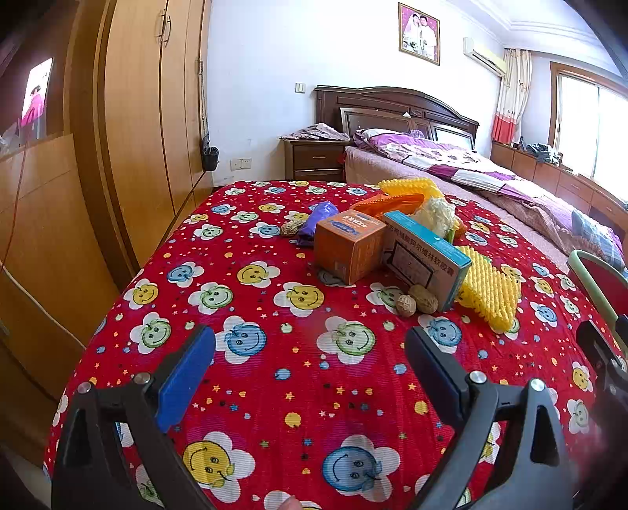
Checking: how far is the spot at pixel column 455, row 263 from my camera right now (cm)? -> Around 14.8 cm
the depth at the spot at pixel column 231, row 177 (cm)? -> Around 190.5 cm
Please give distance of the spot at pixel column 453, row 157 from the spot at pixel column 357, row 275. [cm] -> Around 198.6 cm
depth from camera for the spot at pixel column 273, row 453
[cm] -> Around 9.0 cm
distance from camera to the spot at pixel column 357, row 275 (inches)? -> Around 8.0 in
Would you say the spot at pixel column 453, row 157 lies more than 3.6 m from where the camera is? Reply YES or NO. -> NO
